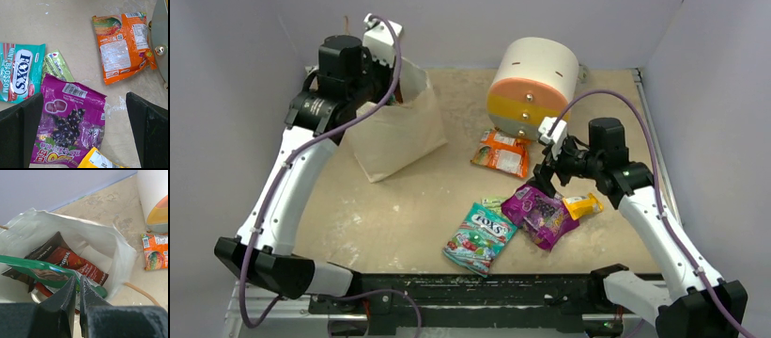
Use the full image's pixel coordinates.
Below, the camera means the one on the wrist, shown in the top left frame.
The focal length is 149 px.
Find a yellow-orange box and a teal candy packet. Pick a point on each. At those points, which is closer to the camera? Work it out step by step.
Yellow-orange box: pixel (99, 161), depth ≈ 26.3 cm
Teal candy packet: pixel (0, 73), depth ≈ 29.6 cm
Compare the depths: 26.3 < 29.6
Closer: yellow-orange box
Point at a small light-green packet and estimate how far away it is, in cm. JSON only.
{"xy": [56, 66], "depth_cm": 32.8}
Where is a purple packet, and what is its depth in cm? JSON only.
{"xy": [69, 130], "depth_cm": 26.1}
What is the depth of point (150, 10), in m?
0.377
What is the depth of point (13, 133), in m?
0.088
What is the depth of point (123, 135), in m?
0.330
